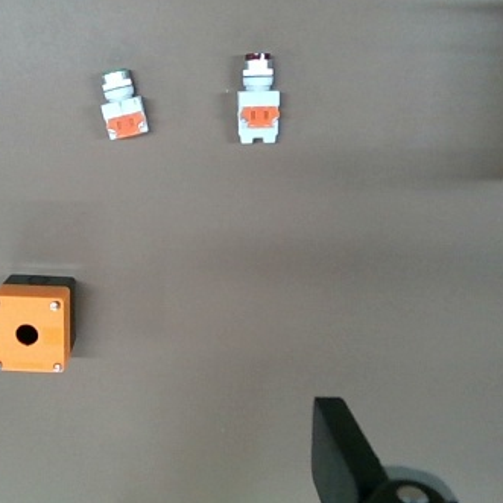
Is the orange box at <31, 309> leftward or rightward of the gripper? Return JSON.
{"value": "left"}
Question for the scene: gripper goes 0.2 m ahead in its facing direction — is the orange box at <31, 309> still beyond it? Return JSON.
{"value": true}
